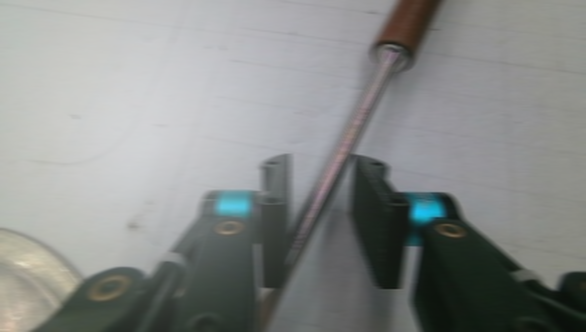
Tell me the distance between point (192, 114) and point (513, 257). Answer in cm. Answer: about 13.3 cm
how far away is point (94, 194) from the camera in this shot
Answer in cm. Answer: about 11.5 cm
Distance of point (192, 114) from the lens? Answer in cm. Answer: about 12.7 cm
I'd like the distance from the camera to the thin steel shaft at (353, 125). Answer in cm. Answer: about 9.7 cm
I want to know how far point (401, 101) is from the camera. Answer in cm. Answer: about 12.7 cm
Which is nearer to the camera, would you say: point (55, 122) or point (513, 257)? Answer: point (513, 257)
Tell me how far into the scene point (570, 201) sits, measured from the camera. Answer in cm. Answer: about 11.1 cm
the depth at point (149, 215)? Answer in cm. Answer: about 11.2 cm
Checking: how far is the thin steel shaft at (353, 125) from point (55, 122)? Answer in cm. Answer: about 12.4 cm
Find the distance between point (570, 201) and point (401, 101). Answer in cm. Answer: about 7.2 cm
